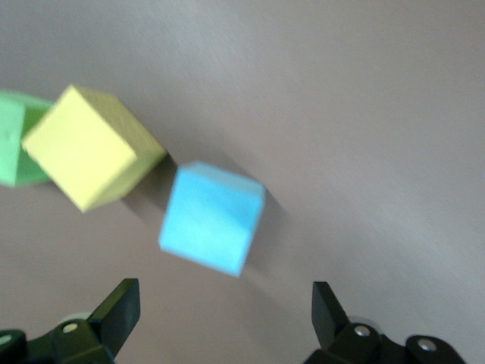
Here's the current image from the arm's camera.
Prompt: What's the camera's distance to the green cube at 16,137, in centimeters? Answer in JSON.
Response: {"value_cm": 21}

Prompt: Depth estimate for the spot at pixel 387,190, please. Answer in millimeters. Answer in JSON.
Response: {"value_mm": 250}

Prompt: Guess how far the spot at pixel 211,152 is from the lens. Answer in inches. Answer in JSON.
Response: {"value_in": 10}

